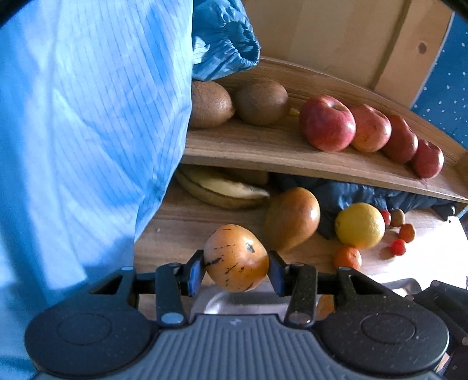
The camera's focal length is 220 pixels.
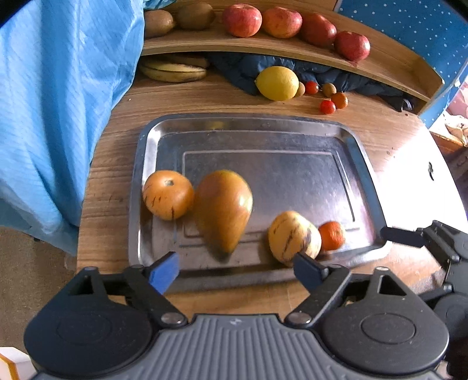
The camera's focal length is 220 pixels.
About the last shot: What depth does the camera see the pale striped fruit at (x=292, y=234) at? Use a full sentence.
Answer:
Relative to the camera, the pale striped fruit at (x=292, y=234) sits at a depth of 17.5 centimetres.
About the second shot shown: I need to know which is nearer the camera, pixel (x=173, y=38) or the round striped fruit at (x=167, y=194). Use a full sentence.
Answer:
From the camera's viewpoint, the closer of pixel (x=173, y=38) and the round striped fruit at (x=167, y=194) is the round striped fruit at (x=167, y=194).
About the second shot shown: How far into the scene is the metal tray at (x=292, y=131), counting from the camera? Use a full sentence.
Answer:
The metal tray at (x=292, y=131) sits 27.9 centimetres from the camera.
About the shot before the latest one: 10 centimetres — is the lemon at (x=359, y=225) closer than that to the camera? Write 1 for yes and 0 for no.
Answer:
0
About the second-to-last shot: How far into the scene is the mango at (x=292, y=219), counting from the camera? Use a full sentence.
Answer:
Looking through the camera, the mango at (x=292, y=219) is about 19.9 centimetres away.
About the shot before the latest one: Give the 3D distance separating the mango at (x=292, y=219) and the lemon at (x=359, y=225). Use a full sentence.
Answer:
The segment joining the mango at (x=292, y=219) and the lemon at (x=359, y=225) has a length of 8.3 centimetres.
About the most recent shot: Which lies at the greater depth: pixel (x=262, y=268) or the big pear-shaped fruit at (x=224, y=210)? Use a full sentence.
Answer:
Seen from the camera, of pixel (x=262, y=268) and the big pear-shaped fruit at (x=224, y=210) the further one is pixel (x=262, y=268).
